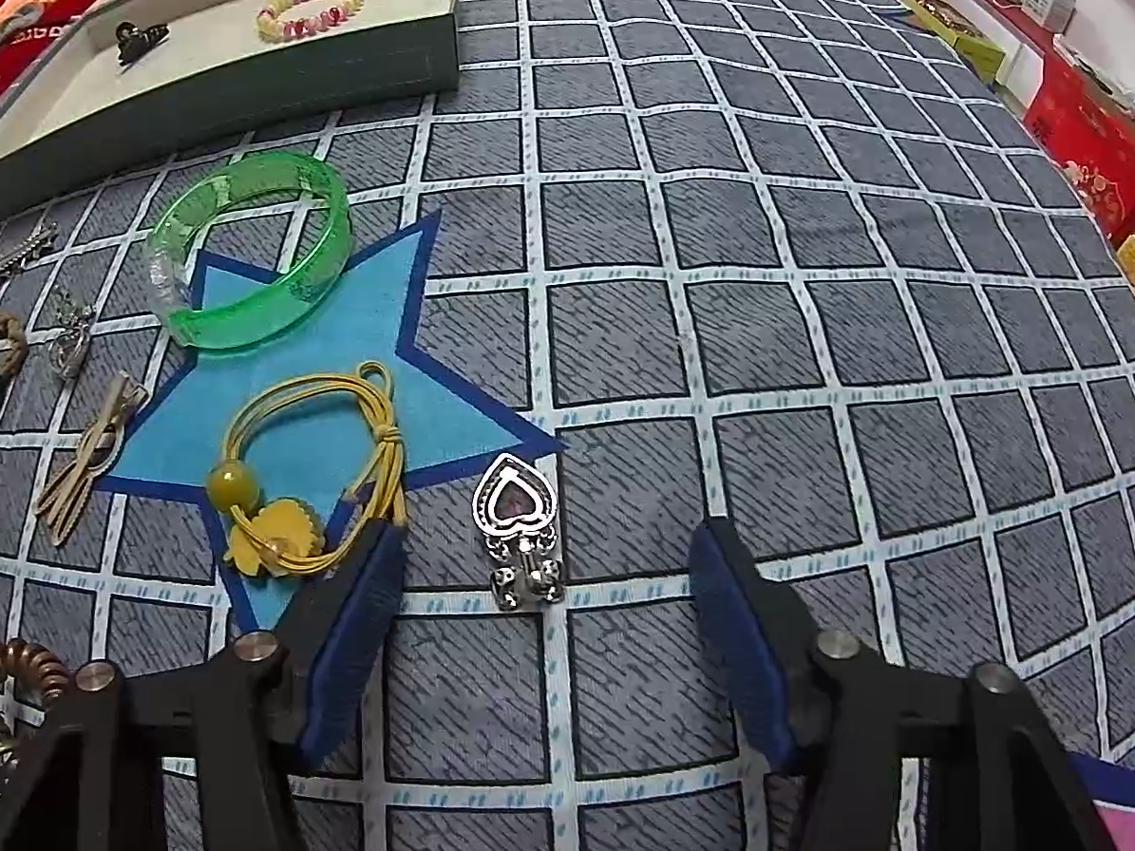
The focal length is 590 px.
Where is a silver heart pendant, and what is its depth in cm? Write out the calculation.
Pixel: (518, 501)
Opposite edges: (504, 453), (534, 604)
Span in pixels = √((534 - 504)² + (604 - 453)²) = 154 px
Actual span ≈ 3.5 cm
Distance = focal length × actual span / span in pixels = 590 × 3.5 / 154 = 13.4 cm
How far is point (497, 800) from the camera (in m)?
0.096
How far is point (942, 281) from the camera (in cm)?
16.4
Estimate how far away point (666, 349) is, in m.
0.149
